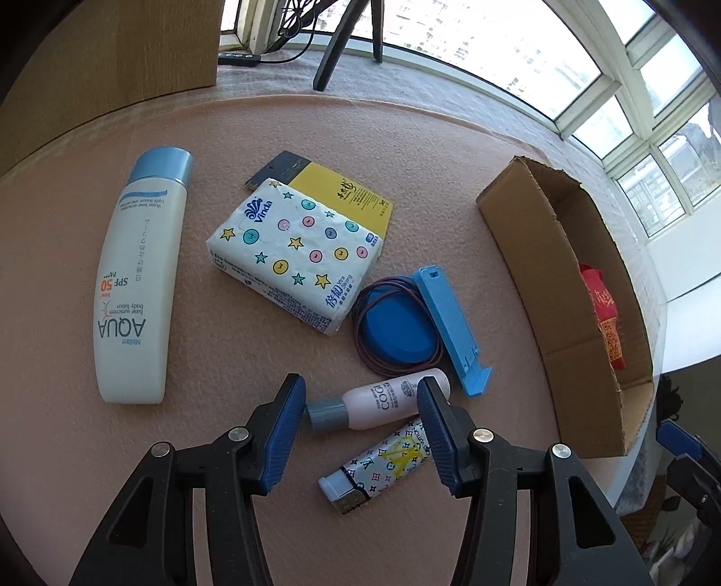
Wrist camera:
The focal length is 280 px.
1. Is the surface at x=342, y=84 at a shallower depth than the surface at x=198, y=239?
nope
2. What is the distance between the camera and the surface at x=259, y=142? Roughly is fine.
~17 cm
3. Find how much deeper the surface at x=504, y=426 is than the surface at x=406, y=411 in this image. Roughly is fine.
~3 cm
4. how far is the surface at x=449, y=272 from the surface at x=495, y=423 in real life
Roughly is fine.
~11 cm
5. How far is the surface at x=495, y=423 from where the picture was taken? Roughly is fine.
~16 cm
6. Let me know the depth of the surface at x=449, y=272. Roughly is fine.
~18 cm
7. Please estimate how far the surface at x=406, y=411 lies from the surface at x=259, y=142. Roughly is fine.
~20 cm
